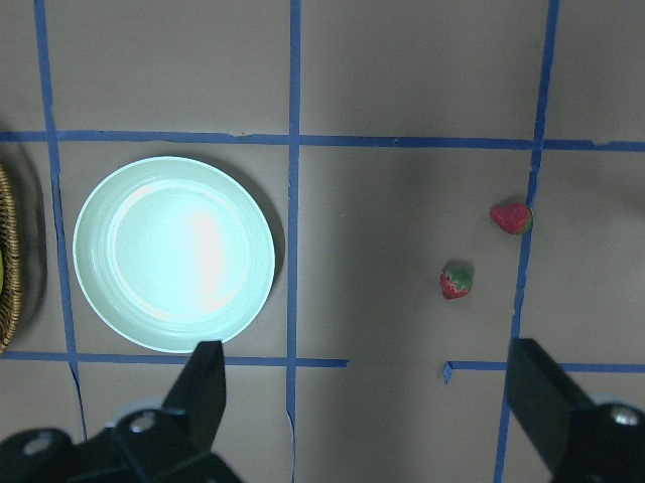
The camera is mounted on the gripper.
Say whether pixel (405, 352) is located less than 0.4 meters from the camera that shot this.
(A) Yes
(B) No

(B)

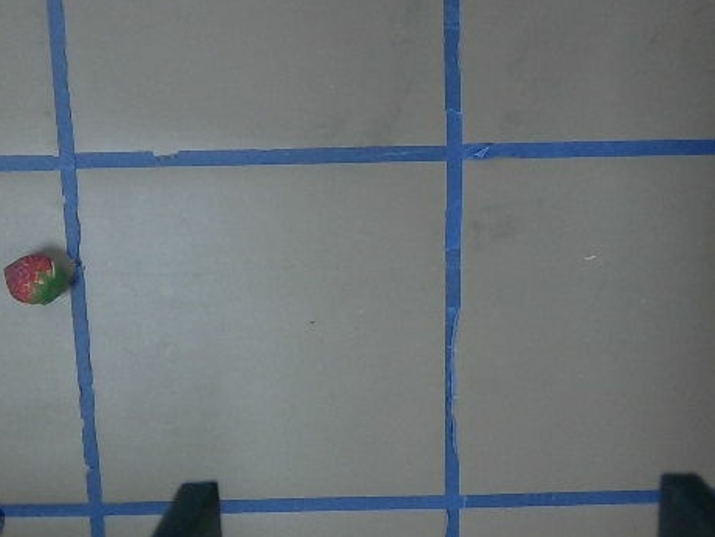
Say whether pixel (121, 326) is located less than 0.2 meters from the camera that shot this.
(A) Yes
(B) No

(B)

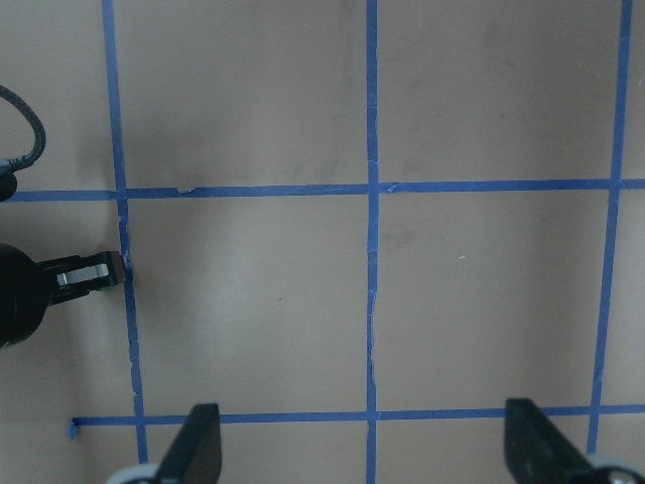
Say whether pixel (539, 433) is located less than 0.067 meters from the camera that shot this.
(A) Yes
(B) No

(B)

